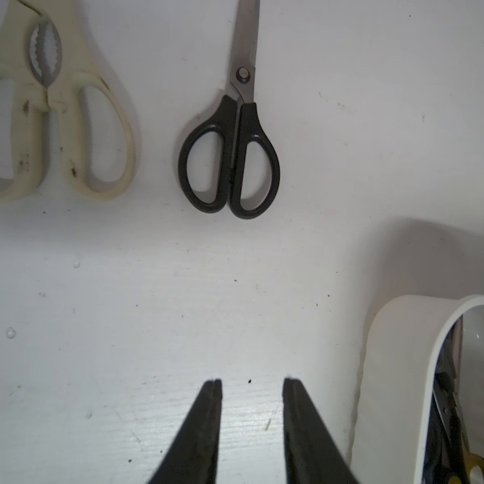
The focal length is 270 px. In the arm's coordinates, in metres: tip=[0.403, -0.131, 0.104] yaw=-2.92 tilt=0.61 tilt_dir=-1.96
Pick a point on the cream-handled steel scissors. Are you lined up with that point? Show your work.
Cream-handled steel scissors: pixel (4, 61)
Going straight down, the gripper lands at: (203, 320)
Gap right in the picture ≈ -0.103 m
Gap up in the picture ≈ 0.135 m
Picture right, in the arm's axes = (cos(yaw), sin(yaw)) = (cos(-2.92), sin(-2.92)) = (-0.976, -0.220)
Picture up, in the arm's axes = (-sin(yaw), cos(yaw)) = (0.220, -0.976)
Move = gap right * picture right + gap up * picture up = -0.103 * (-0.976, -0.220) + 0.135 * (0.220, -0.976) = (0.130, -0.109) m
New position = tip + move = (0.403, -0.131) + (0.130, -0.109) = (0.533, -0.240) m
Distance to move = sqrt(0.130^2 + (-0.109)^2) = 0.170 m
Lined up (within 0.02 m)? 0.170 >= 0.02, so no
